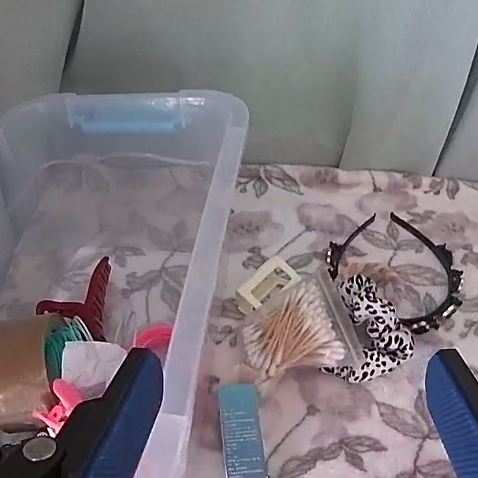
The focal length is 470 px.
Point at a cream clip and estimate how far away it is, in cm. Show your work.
Position in the image: (269, 288)
Opposite edges: (238, 301), (288, 265)
Size in the image = sqrt((288 - 238)^2 + (301 - 265)^2) = 62 px
Actual size ≈ 5.4 cm
Depth = focal length * actual size / size in the image = 470 * 5.4 / 62 = 40.9 cm
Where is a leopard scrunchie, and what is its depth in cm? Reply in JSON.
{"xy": [377, 329], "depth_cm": 33.5}
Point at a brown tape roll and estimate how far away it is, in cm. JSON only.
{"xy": [12, 374], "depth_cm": 25.8}
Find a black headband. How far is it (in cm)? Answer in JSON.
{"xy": [451, 279], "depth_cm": 42.4}
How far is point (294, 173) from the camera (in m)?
0.520
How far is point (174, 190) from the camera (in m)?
0.412
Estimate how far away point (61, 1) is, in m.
0.345
